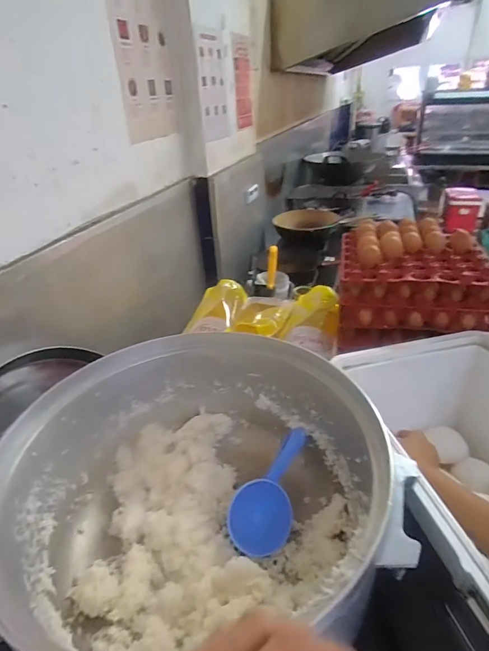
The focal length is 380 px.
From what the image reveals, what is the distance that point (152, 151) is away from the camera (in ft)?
3.36

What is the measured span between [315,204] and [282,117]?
0.54 meters

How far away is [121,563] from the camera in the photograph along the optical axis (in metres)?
0.56

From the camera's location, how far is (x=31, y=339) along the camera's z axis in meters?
0.69

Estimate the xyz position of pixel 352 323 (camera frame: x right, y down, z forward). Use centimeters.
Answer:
(22.2, -0.5, 78.8)

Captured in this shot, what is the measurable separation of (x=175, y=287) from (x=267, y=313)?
1.061ft

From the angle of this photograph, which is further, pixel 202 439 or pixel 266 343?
pixel 202 439

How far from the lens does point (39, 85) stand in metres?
0.68

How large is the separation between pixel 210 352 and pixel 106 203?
0.47m

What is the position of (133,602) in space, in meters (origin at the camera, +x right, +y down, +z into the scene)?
(-0.139, 0.347, 0.479)

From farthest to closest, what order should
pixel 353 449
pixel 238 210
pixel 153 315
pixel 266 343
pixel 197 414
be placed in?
1. pixel 238 210
2. pixel 153 315
3. pixel 197 414
4. pixel 266 343
5. pixel 353 449

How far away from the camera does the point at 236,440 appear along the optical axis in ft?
2.39

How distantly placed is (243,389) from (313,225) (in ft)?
4.15

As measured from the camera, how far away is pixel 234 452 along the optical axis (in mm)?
725

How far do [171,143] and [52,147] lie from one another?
1.504 feet

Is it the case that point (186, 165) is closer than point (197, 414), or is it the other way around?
point (197, 414)

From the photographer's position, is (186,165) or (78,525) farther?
(186,165)

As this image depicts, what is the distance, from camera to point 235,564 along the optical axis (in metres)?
0.49

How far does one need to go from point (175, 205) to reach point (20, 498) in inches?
34.39

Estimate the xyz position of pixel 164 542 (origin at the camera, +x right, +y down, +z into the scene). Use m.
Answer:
(-0.114, 0.311, 0.548)

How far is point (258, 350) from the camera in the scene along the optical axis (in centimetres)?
64.2

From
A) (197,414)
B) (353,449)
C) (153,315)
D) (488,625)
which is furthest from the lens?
(153,315)

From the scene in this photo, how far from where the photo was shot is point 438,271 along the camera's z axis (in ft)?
2.39
